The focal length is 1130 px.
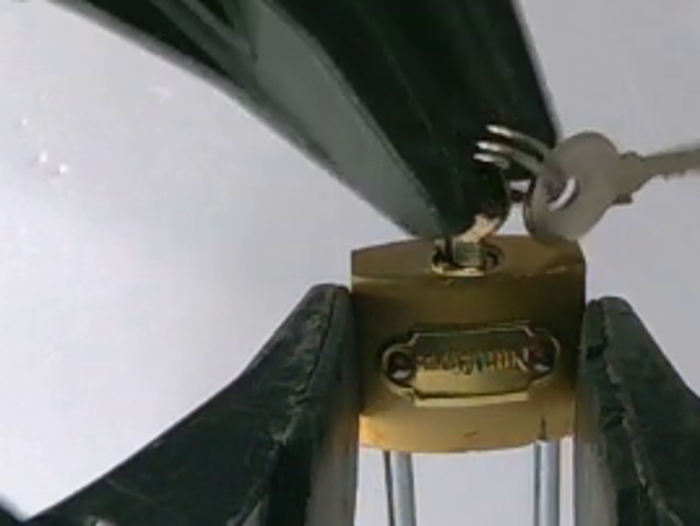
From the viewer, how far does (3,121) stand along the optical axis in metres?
0.762

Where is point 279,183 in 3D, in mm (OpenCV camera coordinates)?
(-43, -53, 742)

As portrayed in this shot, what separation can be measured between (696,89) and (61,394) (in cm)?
45.6

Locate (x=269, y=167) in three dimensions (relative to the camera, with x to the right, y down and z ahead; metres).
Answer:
(-0.050, -0.063, 0.744)

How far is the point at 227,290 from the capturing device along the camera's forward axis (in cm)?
73.9

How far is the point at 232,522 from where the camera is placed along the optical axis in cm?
7.6

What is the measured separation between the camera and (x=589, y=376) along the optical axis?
11.3 centimetres

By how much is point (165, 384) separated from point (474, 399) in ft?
2.023

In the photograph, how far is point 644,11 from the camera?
2.414ft

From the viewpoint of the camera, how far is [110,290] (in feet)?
2.446

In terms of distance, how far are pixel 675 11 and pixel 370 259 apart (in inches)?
25.65

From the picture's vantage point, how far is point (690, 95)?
727mm

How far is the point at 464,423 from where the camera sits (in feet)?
0.449

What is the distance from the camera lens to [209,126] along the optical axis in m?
0.751

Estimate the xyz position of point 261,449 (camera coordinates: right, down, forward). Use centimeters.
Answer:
(-0.7, 1.5, 9.4)

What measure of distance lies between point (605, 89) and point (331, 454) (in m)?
0.664

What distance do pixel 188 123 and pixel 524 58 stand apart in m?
0.632
